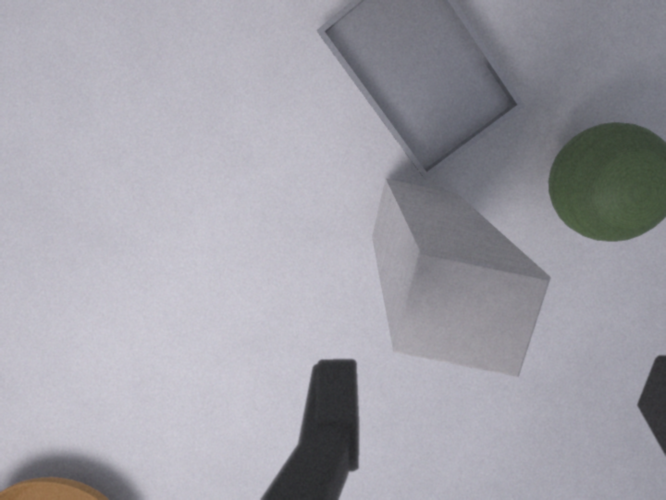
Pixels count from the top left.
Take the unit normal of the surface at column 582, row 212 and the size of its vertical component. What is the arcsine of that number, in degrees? 38
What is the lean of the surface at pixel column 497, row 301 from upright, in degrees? 90
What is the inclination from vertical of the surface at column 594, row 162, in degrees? 41
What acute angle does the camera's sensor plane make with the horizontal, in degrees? 15
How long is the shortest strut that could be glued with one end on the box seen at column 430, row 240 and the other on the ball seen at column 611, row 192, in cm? 3.4
